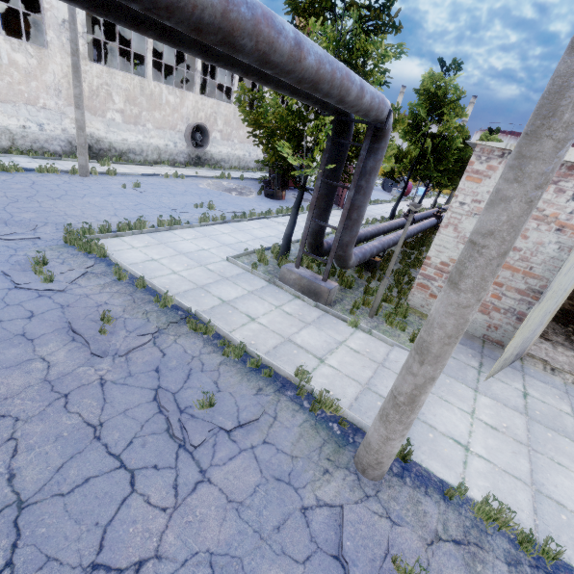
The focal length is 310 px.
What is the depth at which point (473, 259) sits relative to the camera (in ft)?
10.1

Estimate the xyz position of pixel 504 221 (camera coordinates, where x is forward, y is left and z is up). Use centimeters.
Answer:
(287, -200, 61)

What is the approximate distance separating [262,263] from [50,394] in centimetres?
733

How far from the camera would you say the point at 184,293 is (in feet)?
26.2

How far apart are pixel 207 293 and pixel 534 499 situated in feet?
25.0

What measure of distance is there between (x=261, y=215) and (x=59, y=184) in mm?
9349

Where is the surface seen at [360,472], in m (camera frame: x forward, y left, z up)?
(4.53, -1.09, -2.75)

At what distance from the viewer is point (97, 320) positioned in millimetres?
6149

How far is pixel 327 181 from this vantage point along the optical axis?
830 centimetres

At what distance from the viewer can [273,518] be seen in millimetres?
3744

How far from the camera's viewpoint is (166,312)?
701 centimetres

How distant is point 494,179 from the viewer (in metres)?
8.32

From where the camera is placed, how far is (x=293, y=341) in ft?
23.4

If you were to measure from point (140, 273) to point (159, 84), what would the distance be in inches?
786

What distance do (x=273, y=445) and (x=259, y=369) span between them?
166cm

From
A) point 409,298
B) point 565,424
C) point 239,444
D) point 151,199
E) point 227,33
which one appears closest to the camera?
point 227,33

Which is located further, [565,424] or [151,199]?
[151,199]

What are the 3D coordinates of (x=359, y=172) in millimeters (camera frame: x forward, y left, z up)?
(7810, -1818, 2858)

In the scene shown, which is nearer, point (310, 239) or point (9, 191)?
point (310, 239)

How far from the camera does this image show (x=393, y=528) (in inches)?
155

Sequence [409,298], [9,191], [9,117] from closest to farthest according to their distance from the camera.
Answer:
[409,298]
[9,191]
[9,117]

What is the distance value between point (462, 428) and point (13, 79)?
23.9m

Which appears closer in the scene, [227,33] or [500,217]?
[500,217]
